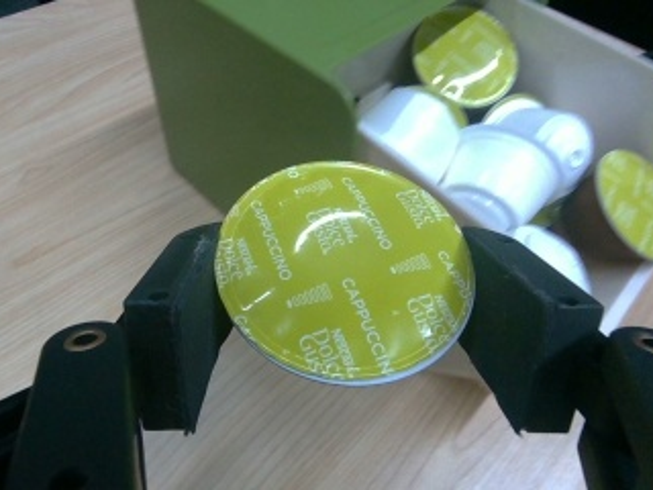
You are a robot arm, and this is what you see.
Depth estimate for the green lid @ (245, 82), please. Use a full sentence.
The green lid @ (245, 82) lies at roughly 17.3 cm from the camera.

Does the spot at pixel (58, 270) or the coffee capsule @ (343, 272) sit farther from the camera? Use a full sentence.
Comparing how far the spot at pixel (58, 270) and the coffee capsule @ (343, 272) are from the camera, the farther is the spot at pixel (58, 270).

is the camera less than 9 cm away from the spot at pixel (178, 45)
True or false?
False

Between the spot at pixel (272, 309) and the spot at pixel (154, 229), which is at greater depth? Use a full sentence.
As for the spot at pixel (272, 309) and the spot at pixel (154, 229), the farther away is the spot at pixel (154, 229).

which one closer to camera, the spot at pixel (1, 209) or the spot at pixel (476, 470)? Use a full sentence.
Checking the spot at pixel (1, 209) against the spot at pixel (476, 470), the one with less depth is the spot at pixel (476, 470).

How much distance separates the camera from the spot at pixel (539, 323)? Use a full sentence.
Along the camera's viewing axis, the spot at pixel (539, 323) is 7.5 cm out.

